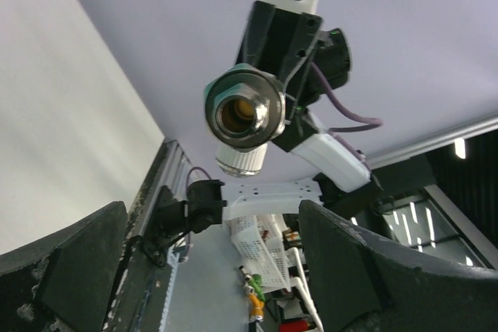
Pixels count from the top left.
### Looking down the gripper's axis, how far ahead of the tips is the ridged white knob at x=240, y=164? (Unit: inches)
3.0 inches.

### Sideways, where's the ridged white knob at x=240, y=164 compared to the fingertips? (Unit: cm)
Right 2.3 centimeters.

